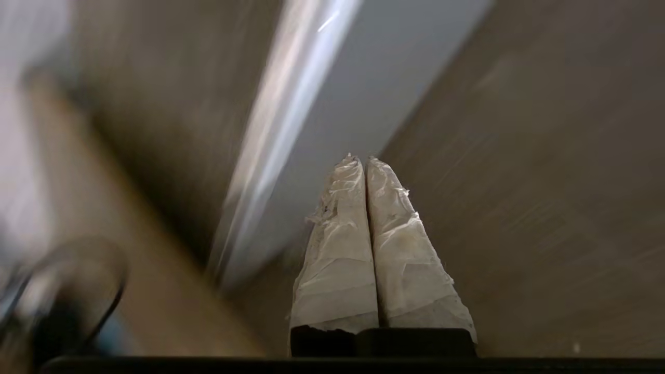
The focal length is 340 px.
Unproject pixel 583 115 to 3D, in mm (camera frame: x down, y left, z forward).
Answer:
(-206, -714, 946)

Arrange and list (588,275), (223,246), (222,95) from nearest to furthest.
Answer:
1. (222,95)
2. (223,246)
3. (588,275)

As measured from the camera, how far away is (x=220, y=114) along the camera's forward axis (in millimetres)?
556

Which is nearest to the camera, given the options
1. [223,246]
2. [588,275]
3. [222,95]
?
[222,95]

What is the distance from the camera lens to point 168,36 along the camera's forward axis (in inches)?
22.39

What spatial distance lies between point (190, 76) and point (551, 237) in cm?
114.6

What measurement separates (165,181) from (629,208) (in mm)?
1250

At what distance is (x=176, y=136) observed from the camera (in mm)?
667

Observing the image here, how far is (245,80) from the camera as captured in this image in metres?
0.490

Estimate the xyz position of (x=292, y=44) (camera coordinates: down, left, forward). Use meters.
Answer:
(-0.189, 0.054, 0.441)

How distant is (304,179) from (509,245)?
819mm

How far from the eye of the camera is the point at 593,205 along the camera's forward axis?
3.262 ft

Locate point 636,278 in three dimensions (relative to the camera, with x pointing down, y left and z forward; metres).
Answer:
(0.273, -0.906, 0.986)

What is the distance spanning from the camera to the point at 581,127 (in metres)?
0.955

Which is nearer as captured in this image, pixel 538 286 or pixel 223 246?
pixel 223 246

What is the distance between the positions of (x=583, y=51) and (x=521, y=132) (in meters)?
0.261

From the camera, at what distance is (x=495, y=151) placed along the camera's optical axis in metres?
1.107

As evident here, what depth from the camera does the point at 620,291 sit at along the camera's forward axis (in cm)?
102.0

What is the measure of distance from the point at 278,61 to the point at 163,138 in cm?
37.9

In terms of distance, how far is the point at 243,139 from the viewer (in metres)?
0.546

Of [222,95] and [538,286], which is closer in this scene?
[222,95]

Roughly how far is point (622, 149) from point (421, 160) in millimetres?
588
